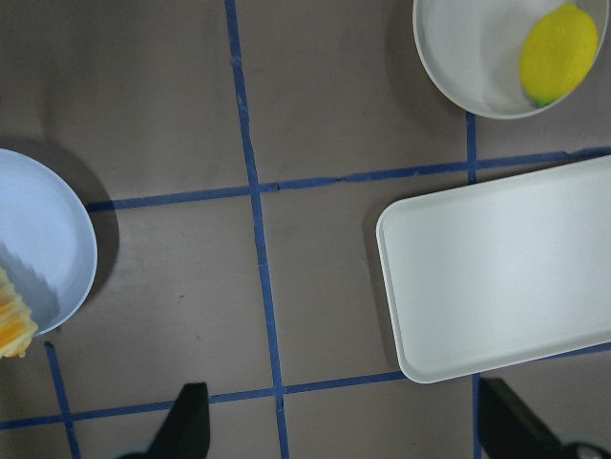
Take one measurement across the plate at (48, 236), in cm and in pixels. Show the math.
True size ~ 17.0 cm
Edge pixels: (48, 169), (48, 331)
Apparent size = 331 - 169 = 162 px
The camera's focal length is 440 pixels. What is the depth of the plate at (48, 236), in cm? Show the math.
Distance from the camera = focal length * true size / apparent size = 440 * 17.0 / 162 = 46.2 cm
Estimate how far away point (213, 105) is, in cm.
45.4
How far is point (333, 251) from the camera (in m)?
0.492
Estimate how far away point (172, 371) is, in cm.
50.8
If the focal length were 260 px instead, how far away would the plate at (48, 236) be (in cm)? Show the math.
Distance from the camera = focal length * true size / apparent size = 260 * 17.0 / 162 = 27.3 cm
